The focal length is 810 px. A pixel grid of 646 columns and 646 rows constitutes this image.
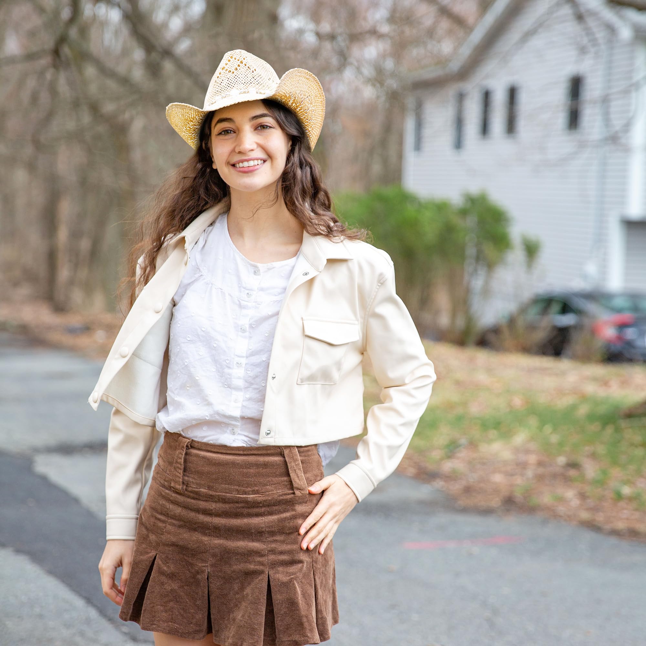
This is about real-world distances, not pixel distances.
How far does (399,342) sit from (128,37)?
13.0 metres

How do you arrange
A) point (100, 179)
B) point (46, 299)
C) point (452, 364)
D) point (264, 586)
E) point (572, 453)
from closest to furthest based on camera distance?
point (264, 586) < point (572, 453) < point (452, 364) < point (100, 179) < point (46, 299)

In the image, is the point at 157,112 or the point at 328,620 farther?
the point at 157,112

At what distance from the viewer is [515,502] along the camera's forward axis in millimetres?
5812

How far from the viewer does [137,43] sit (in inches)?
417

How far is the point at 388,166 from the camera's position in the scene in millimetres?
31453

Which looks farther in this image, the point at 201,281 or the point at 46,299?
the point at 46,299

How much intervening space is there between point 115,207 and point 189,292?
15118mm

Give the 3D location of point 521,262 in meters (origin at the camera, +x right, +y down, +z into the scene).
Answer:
(4.21, -1.27, 17.19)

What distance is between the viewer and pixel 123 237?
14906 millimetres

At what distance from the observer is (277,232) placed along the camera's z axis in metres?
2.26

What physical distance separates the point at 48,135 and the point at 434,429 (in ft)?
25.0

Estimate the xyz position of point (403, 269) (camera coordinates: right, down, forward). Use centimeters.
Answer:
(151, -100, 1525)

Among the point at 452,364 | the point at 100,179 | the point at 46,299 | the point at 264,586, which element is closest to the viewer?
the point at 264,586

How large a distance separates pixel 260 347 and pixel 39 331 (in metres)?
13.1

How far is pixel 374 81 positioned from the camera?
984 centimetres

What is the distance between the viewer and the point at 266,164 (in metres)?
2.17

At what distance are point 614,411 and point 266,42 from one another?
5845 mm

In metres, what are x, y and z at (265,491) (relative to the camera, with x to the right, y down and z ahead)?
(-0.14, 0.42, 2.04)

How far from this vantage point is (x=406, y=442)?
2.18 meters

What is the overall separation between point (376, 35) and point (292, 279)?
887 centimetres

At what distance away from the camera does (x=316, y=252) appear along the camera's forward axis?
2133 mm

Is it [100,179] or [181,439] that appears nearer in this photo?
[181,439]
